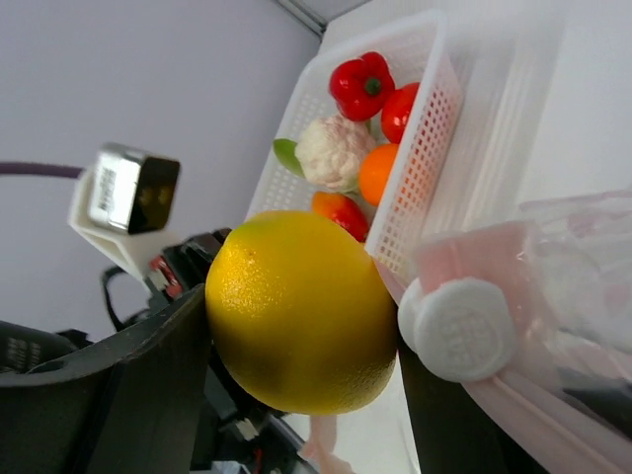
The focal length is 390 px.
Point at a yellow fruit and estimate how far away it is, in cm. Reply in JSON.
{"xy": [301, 306], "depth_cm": 11.1}
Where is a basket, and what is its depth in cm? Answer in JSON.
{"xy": [411, 41], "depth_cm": 42.6}
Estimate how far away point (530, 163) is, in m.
0.37
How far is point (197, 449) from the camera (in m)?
0.46
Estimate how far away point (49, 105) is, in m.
0.61
